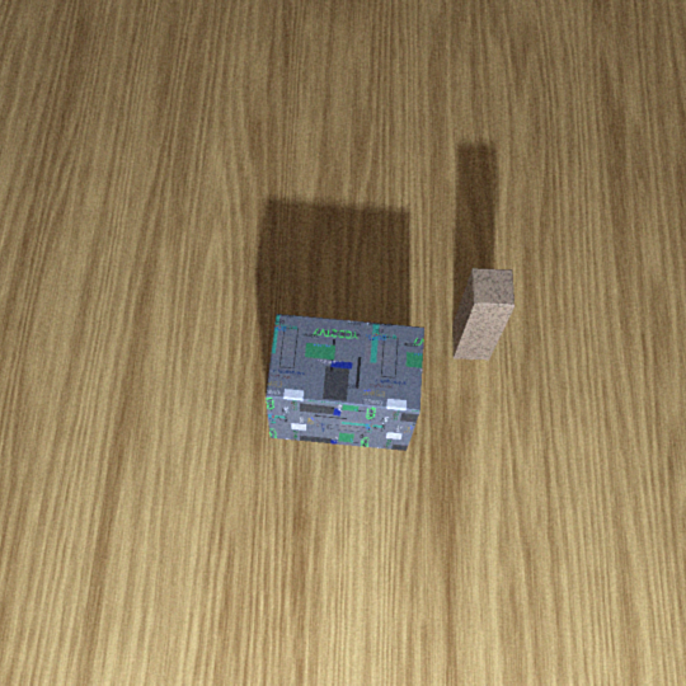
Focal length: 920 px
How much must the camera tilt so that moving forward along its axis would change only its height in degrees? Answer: 24
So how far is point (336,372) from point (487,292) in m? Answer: 0.092
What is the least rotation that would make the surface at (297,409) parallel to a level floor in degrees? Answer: 90
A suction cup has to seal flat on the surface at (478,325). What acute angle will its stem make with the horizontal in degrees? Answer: 0
